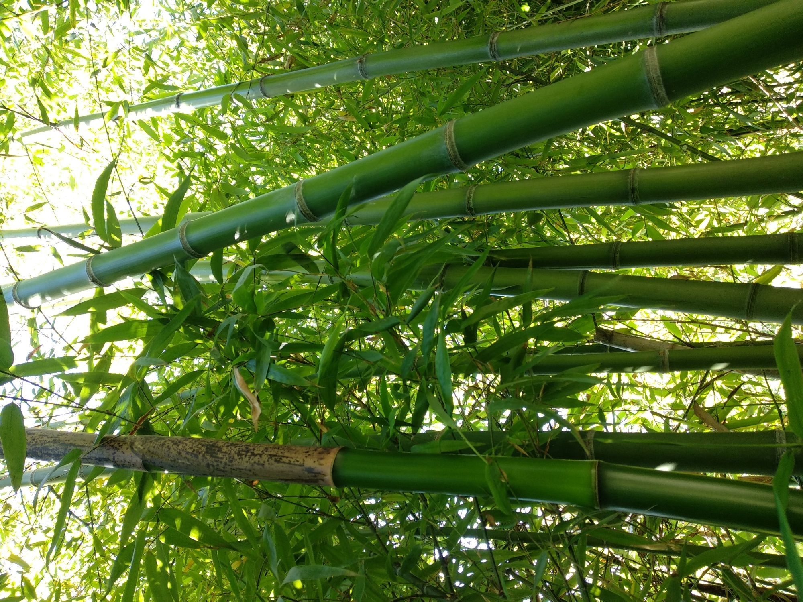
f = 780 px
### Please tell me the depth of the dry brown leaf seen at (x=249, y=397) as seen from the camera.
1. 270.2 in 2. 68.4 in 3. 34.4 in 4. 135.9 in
3. 34.4 in

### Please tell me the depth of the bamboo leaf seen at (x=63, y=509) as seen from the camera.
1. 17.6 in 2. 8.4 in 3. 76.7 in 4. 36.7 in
4. 36.7 in

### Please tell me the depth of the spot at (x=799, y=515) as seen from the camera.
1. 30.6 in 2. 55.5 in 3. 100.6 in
1. 30.6 in

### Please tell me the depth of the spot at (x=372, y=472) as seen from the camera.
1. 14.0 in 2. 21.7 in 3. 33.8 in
3. 33.8 in

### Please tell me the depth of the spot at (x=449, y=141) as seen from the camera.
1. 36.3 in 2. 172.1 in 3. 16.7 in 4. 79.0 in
1. 36.3 in

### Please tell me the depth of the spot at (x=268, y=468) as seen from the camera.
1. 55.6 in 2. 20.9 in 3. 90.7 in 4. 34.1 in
4. 34.1 in

